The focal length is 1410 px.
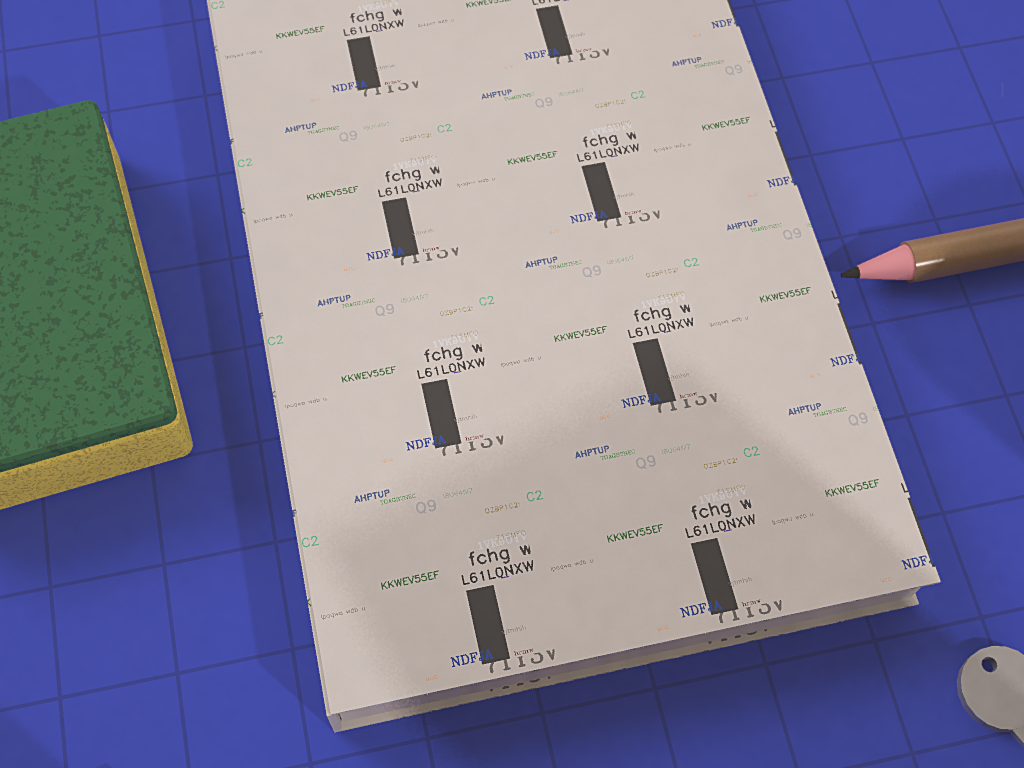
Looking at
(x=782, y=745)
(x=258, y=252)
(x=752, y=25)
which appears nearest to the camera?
(x=782, y=745)

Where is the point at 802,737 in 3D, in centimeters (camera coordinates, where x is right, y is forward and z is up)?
(7.3, 35.3, -8.8)

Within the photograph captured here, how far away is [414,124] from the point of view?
40.4 centimetres

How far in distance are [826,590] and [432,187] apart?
153 millimetres

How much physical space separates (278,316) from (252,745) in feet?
0.364

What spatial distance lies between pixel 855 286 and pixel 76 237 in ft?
0.715

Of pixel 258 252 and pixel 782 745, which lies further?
pixel 258 252

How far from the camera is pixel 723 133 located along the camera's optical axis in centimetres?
40.5

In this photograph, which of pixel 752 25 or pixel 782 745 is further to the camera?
pixel 752 25

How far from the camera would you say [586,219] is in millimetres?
392

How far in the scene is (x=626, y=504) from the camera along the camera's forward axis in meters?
0.357

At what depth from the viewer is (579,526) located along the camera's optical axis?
354 mm

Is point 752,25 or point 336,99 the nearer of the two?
point 336,99

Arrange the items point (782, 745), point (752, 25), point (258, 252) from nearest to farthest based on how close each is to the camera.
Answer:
point (782, 745) → point (258, 252) → point (752, 25)

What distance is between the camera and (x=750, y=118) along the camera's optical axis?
16.04 inches

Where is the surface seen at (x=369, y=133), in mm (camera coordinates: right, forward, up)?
(-41, 403, 71)

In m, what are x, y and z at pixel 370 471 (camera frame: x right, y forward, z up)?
(-0.036, 0.359, -0.022)

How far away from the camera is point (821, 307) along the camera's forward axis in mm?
382

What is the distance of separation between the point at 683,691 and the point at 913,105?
0.651ft

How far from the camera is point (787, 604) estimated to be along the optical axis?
34.6cm

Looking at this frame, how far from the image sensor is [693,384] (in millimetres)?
371

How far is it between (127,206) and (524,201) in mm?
111

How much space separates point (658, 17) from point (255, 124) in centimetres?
12.4
